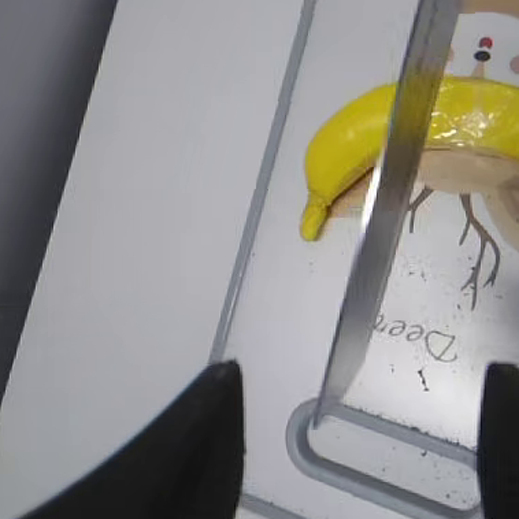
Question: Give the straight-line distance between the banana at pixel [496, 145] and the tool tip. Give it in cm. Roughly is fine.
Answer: roughly 21 centimeters

